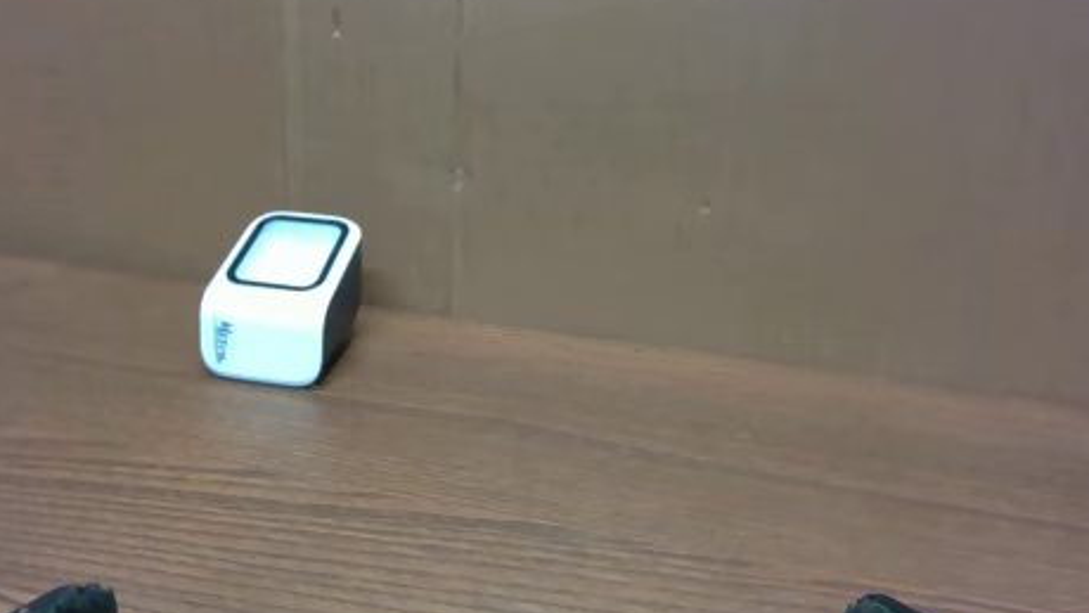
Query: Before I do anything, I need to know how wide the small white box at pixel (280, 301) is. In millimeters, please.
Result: approximately 110 millimetres
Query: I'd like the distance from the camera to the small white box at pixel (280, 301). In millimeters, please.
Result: approximately 518 millimetres
